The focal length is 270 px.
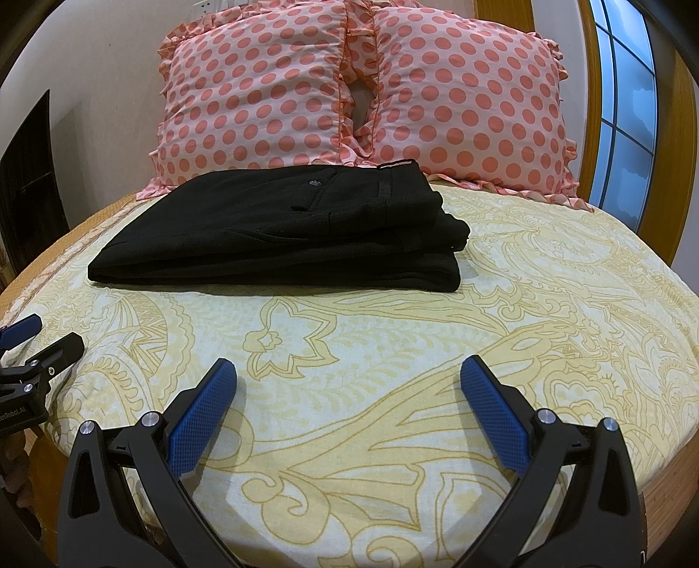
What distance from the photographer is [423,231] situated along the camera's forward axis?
16.0cm

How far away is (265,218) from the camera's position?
0.17 metres

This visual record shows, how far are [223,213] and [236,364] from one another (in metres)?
0.13

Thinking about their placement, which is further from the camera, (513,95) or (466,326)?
(513,95)

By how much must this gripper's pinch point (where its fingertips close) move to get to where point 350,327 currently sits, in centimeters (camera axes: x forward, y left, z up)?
(1.5, 0.1, 1.5)

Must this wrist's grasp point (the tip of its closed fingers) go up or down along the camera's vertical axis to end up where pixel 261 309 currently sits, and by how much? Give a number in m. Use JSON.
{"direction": "up", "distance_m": 0.023}

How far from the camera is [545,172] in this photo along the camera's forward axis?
364 millimetres

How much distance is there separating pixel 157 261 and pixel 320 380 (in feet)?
0.50

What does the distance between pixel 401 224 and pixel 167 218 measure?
20.5 cm

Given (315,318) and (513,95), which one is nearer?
(315,318)

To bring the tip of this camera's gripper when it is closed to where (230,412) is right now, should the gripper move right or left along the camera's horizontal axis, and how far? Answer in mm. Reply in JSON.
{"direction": "left", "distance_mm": 53}

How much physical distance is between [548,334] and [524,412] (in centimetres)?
9.1

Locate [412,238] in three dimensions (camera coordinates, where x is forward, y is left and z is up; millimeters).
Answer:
(159, -38, 30)

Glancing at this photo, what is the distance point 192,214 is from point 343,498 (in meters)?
0.23

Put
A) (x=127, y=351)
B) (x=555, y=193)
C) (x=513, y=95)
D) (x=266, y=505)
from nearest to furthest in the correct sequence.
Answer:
1. (x=266, y=505)
2. (x=127, y=351)
3. (x=513, y=95)
4. (x=555, y=193)

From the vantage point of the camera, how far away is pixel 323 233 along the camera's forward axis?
154 mm

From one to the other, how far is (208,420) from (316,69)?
1.777ft

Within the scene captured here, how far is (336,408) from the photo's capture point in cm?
10.5

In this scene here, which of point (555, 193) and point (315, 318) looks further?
point (555, 193)

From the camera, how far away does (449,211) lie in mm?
291

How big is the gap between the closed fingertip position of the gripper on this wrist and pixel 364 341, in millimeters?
12

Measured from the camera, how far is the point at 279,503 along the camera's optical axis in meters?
0.07

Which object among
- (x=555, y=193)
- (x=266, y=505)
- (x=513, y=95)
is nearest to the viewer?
(x=266, y=505)

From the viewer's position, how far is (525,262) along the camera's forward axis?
199 millimetres

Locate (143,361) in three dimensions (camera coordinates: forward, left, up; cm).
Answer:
(11.6, 11.7, -4.2)

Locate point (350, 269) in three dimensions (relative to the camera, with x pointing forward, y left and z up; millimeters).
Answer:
(171, -1, 11)

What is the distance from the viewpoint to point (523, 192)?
1.255 feet
